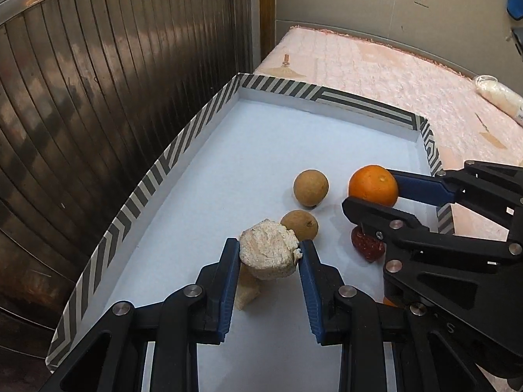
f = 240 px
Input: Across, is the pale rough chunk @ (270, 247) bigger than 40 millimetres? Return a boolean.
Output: False
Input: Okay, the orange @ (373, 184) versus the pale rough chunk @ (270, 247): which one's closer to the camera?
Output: The pale rough chunk.
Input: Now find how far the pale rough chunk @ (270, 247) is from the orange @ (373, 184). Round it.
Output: Around 0.10 metres.
